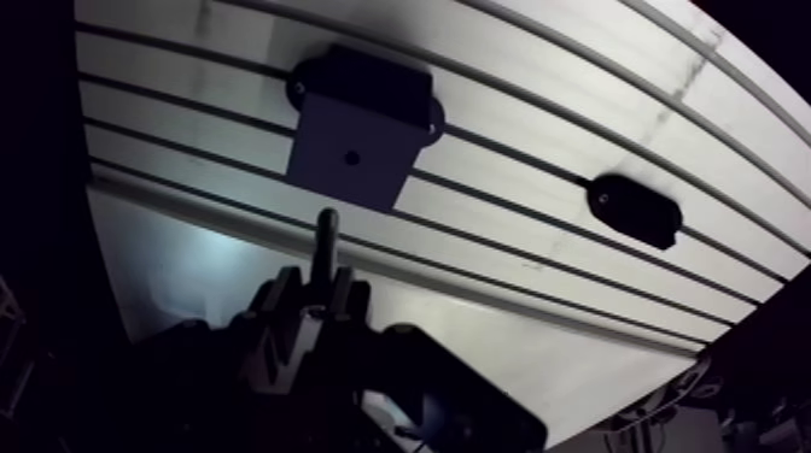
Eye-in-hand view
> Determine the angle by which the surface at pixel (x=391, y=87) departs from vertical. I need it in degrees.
1°
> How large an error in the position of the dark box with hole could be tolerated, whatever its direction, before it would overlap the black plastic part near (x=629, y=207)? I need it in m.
0.13 m
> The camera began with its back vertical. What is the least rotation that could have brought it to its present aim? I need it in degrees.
44°
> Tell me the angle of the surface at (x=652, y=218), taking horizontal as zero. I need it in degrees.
66°
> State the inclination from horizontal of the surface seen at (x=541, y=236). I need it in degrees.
0°
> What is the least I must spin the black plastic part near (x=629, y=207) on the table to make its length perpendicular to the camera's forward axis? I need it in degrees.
7°
